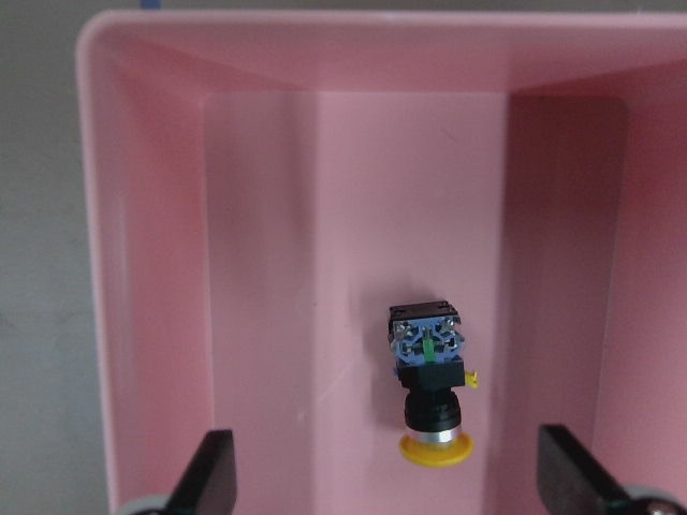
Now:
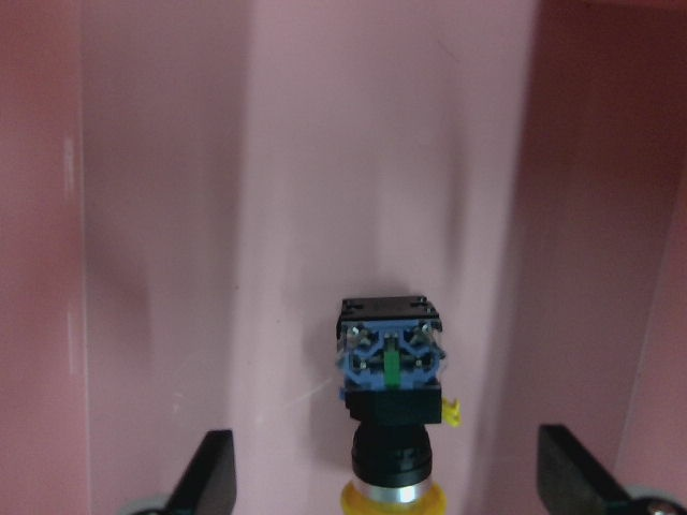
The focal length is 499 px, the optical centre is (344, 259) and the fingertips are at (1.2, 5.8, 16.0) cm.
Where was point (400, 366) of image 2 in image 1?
[434, 348]
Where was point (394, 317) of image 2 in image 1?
[427, 315]
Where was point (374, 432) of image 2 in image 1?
[419, 395]
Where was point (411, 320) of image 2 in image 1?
[439, 317]
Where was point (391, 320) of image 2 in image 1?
[426, 318]
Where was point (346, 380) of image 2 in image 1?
[398, 361]
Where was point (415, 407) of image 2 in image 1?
[446, 375]
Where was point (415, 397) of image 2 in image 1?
[446, 369]
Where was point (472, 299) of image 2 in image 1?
[480, 301]
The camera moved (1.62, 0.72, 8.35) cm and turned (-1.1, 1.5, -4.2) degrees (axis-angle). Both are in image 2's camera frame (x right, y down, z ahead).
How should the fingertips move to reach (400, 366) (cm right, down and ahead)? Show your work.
Same point in image 1: (434, 348)
Lens distortion: small
With the camera's turn undone = (434, 348) rotated by (1.1, -1.5, 4.2) degrees = (414, 344)
Parallax in y = 344 - 366 = -22 px
Pixels from centre = 344 - 259 = 85 px
Depth = (focal length * move down - pixels from centre * move ahead) / parallax = (499 * 0.72 - 85 * 8.35) / (-22) = (359.28 - 709.75) / (-22) = -350.47 / (-22) = 15.9 cm
Right of the camera = (x - centre x) * depth / focal length = (400 - 344) * 15.9 / 499 = 1.8 cm
Down from the camera = (y - centre y) * depth / focal length = (366 - 259) * 15.9 / 499 = 3.4 cm
Offset = (right, down, depth) - fingertips = (1.8, 3.4, 15.9) - (1.2, 5.8, 16.0) = (0.6, -2.4, -0.1) cm
Between the fingers? no
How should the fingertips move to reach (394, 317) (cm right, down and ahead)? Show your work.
Same point in image 1: (427, 315)
Lens distortion: small
With the camera's turn undone = (427, 315) rotated by (1.1, -1.5, 4.2) degrees = (410, 311)
Parallax in x = 410 - 394 = 16 px
Pixels from centre = 410 - 344 = 66 px
Depth = (focal length * move right - pixels from centre * move ahead) / parallax = (499 * 1.62 - 66 * 8.35) / 16 = (808.38 - 551.1) / 16 = 257.28 / 16 = 16.1 cm
Right of the camera = (x - centre x) * depth / focal length = (394 - 344) * 16.1 / 499 = 1.6 cm
Down from the camera = (y - centre y) * depth / focal length = (317 - 259) * 16.1 / 499 = 1.9 cm
Offset = (right, down, depth) - fingertips = (1.6, 1.9, 16.1) - (1.2, 5.8, 16.0) = (0.4, -3.9, 0.1) cm
Between the fingers? no
